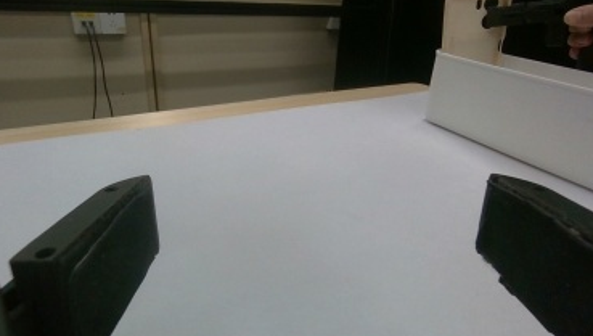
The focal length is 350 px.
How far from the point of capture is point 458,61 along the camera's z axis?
0.43 meters

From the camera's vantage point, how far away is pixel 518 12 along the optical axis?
424 mm

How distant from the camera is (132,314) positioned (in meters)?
0.19

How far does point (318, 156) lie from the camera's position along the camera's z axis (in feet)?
1.22

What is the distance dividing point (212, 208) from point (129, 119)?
25.9cm

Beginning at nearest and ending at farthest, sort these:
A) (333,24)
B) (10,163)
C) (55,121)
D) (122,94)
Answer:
(10,163), (55,121), (122,94), (333,24)

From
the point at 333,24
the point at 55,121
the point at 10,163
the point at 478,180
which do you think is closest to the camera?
the point at 10,163

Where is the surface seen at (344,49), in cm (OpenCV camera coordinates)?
(20.0, -49.6, 146.3)

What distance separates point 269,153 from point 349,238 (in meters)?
0.14

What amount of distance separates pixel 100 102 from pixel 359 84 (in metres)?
1.07

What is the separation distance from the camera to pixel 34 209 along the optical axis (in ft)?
0.82

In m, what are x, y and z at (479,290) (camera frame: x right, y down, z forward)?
(0.119, 0.080, 0.231)

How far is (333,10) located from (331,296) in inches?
52.32

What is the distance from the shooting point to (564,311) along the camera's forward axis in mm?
70

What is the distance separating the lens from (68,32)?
116.2 centimetres

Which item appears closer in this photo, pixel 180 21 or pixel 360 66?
pixel 180 21

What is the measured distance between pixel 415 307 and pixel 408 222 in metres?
0.09

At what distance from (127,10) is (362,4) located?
0.87 m

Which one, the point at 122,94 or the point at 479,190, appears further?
the point at 122,94

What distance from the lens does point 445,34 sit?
0.48 meters

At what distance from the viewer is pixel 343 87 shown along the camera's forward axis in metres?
1.55

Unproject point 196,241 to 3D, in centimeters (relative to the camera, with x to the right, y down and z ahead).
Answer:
(-7.0, 5.2, 24.3)

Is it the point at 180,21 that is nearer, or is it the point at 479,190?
the point at 479,190
